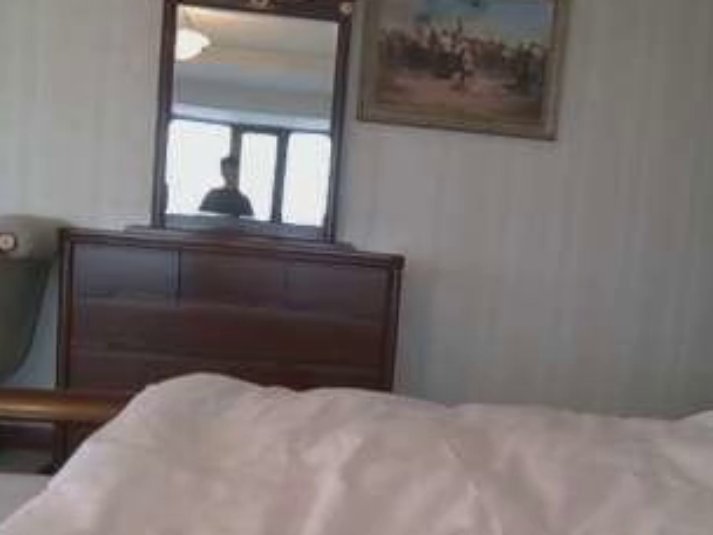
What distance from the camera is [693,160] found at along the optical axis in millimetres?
3839

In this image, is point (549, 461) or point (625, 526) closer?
point (625, 526)

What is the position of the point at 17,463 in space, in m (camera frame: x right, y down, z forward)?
(-1.214, 0.709, 3.368)

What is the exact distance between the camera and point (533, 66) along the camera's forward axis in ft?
12.415

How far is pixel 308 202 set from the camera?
3729 millimetres

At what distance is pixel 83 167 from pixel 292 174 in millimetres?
793

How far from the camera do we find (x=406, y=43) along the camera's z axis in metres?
3.751

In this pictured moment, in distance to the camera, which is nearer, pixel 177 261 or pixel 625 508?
pixel 625 508

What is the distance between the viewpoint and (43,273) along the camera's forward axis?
10.949ft

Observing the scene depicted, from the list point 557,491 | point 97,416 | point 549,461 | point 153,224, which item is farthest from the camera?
point 153,224

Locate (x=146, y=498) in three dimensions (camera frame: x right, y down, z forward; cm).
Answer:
(-20.8, 23.0, 91.9)

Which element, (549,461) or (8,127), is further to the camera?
(8,127)

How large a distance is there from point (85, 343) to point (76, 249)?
318mm

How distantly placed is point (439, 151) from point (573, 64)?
649 mm

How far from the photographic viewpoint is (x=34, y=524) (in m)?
0.808

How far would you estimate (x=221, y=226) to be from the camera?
3707 mm

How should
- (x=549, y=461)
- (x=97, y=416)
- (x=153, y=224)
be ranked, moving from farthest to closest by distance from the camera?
(x=153, y=224), (x=97, y=416), (x=549, y=461)

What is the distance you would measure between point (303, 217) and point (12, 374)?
1230mm

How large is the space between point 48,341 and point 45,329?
0.155 feet

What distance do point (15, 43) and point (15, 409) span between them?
2.309 metres

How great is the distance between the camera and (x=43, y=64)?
368.4 cm

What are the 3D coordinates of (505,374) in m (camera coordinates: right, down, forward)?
(0.624, 0.447, 3.815)

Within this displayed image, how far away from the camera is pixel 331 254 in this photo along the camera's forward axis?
326.1 centimetres
